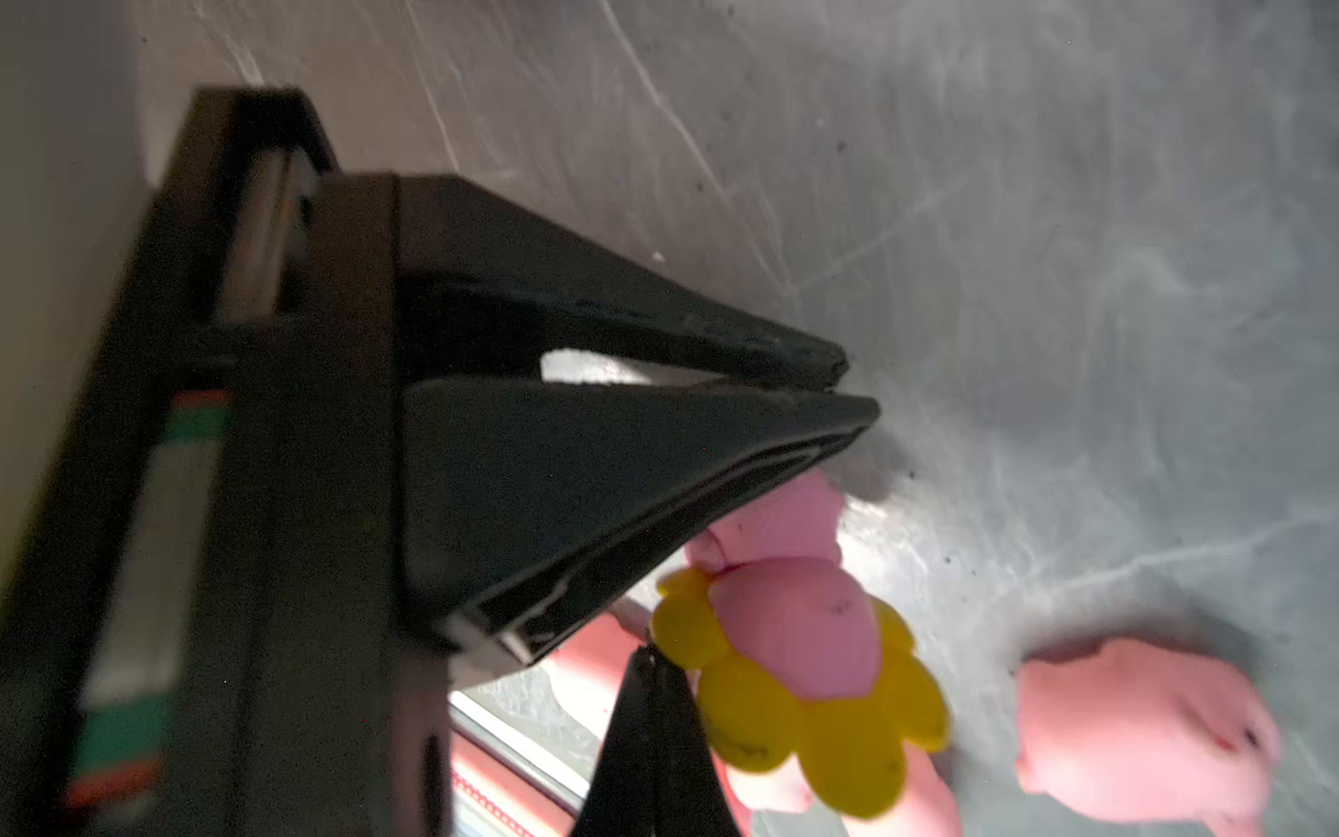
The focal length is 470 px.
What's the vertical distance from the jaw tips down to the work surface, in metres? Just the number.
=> 0.057
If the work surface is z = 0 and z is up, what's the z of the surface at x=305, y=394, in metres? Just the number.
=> 0.095
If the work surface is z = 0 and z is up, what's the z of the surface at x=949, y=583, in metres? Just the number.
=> 0.000
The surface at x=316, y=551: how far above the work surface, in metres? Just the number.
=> 0.103
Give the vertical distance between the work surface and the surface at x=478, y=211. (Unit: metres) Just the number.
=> 0.067
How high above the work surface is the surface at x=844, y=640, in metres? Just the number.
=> 0.050
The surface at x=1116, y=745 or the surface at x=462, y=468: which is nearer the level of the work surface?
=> surface at x=1116, y=745
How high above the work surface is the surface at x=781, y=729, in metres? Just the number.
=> 0.063
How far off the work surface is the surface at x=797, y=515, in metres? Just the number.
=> 0.032
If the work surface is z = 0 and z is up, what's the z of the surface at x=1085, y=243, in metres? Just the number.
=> 0.000
